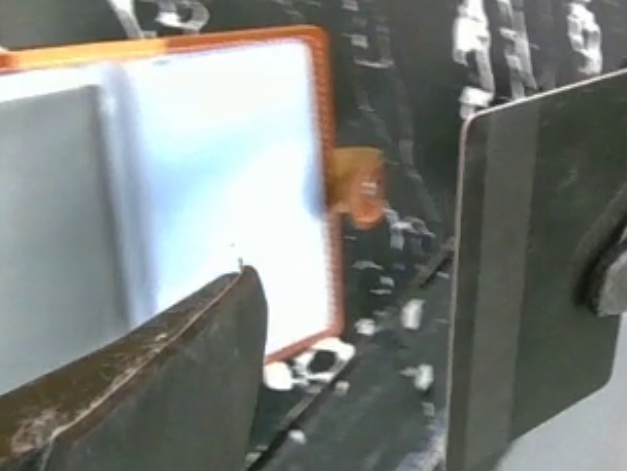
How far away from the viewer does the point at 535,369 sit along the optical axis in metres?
0.191

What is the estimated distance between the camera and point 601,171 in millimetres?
175

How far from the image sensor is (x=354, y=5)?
0.308 meters

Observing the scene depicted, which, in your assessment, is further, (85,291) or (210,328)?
(85,291)

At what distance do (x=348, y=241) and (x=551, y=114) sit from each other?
0.168 meters

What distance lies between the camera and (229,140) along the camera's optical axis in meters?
0.258

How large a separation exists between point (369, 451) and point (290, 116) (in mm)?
149

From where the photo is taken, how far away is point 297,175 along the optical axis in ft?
0.907

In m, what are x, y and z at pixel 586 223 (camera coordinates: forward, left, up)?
(0.180, -0.057, 0.003)

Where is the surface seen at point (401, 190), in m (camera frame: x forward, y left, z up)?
(0.345, -0.035, 0.018)

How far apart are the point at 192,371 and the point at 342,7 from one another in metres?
0.213

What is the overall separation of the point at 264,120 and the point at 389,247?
99 mm

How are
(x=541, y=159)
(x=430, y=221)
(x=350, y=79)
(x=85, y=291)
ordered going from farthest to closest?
1. (x=430, y=221)
2. (x=350, y=79)
3. (x=85, y=291)
4. (x=541, y=159)

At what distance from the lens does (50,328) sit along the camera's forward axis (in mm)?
228

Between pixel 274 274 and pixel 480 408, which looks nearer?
pixel 480 408

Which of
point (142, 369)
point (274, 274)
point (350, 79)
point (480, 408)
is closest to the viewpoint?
point (142, 369)

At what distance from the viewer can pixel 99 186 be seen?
23.2cm

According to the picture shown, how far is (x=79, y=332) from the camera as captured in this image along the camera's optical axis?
234 millimetres

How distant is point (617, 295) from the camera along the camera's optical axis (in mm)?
190

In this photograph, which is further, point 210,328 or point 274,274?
point 274,274

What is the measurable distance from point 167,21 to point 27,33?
4.1 centimetres

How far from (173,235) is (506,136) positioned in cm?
11.9

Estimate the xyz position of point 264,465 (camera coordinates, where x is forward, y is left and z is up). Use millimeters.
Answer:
(311, 15, -77)
